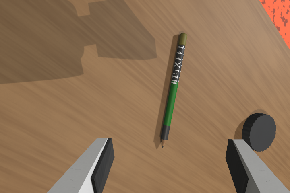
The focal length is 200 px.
Q1. Guess how far the pen at (x=173, y=88) is from the lens.
A1. 0.238 meters

Q2. The pen at (x=173, y=88) sideways from the fingers: how far?
A2. right 0.004 meters

Q3. Where does the cap at (x=259, y=131) sit laterally compared with the fingertips?
A3. right 0.131 meters

